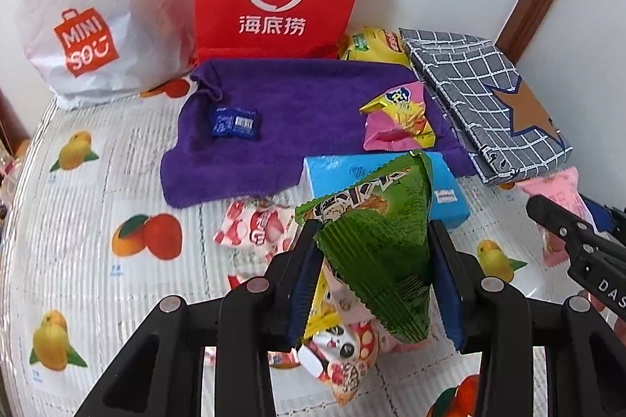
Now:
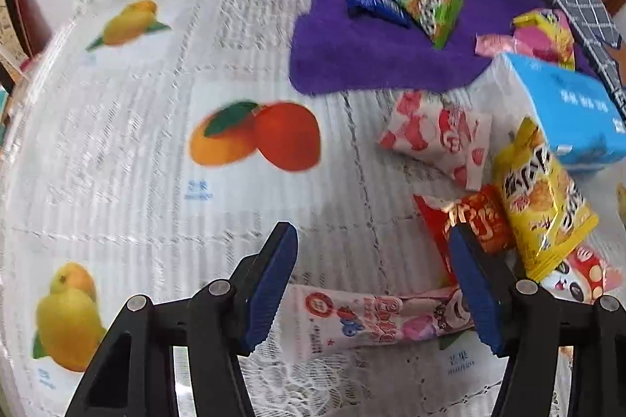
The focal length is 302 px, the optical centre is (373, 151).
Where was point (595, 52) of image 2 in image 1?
[462, 113]
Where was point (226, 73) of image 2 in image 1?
[130, 194]
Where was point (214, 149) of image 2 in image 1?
[124, 246]
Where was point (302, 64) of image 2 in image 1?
[168, 188]
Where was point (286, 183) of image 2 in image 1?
[161, 267]
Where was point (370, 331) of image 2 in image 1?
hidden
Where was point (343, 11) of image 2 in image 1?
[193, 145]
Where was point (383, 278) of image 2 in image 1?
hidden
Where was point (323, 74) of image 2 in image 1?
[182, 194]
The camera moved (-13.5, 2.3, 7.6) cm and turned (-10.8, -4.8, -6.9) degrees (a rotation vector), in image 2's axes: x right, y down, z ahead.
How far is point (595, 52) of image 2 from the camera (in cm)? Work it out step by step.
Match in image 1: (462, 113)
Lens distortion: too large to triangulate
Depth: about 31.6 cm
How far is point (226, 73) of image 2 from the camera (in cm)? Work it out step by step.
Match in image 1: (130, 194)
Lens distortion: too large to triangulate
Depth: about 18.8 cm
